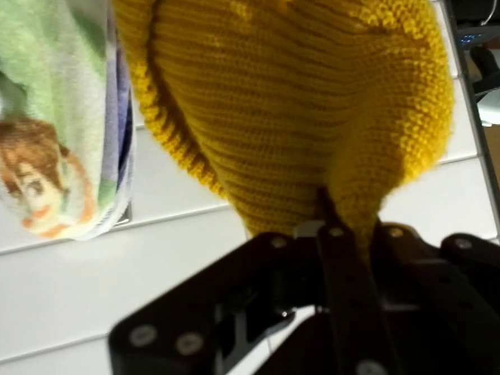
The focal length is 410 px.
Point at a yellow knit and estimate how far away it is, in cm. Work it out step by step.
Location: (287, 62)
Edge pixels: (141, 105), (452, 105)
Size in pixels = 452 - 141 = 311 px
True size ≈ 11.6 cm
Depth = focal length * true size / size in pixels = 410 * 11.6 / 311 = 15.3 cm
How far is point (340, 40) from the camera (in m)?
0.146
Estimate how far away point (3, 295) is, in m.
0.284
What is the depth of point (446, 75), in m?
0.139
